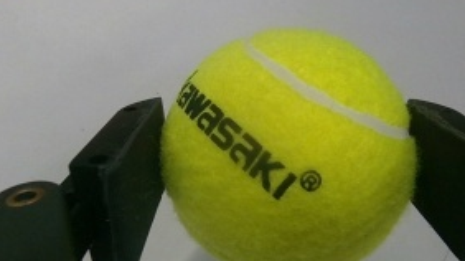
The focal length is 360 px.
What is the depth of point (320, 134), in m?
0.082
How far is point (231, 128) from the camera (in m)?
0.086
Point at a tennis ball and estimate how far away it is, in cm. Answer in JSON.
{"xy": [289, 151], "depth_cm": 8.2}
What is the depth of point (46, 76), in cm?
20.2
